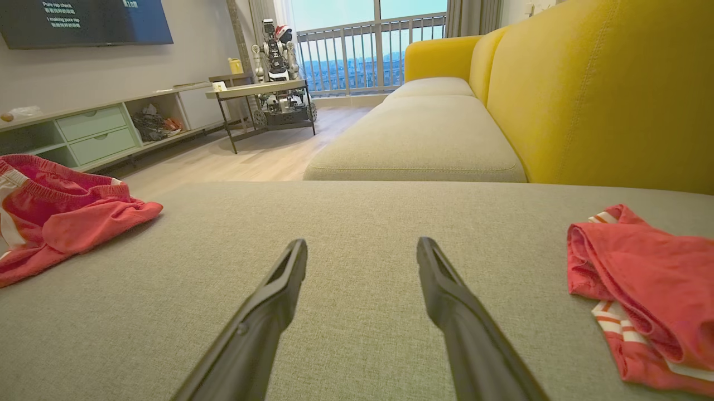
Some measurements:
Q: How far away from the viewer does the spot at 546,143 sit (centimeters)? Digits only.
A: 57
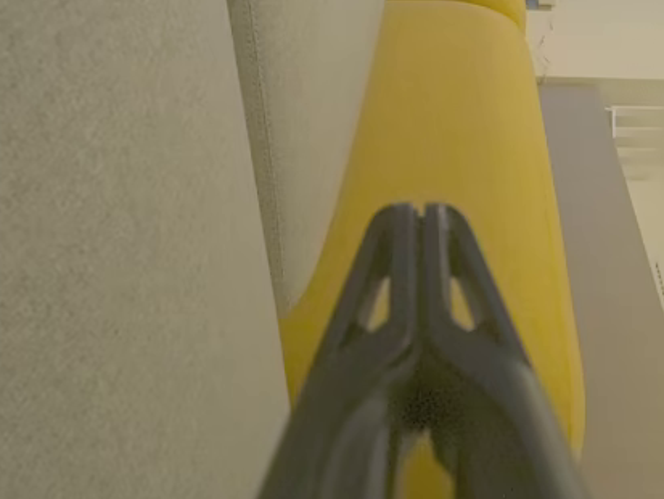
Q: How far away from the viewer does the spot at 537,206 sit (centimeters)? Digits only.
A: 116
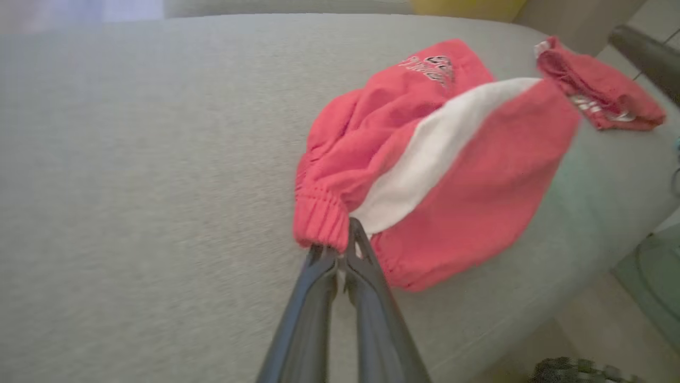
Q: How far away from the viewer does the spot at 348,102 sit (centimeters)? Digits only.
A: 20
